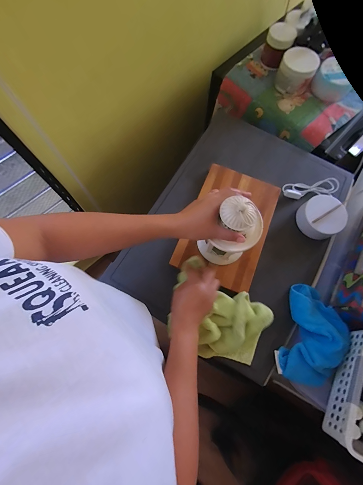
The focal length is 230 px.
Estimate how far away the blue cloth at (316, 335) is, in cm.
45.2
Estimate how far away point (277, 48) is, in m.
0.599
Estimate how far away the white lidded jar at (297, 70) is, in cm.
61.9
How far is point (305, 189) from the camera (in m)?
0.556
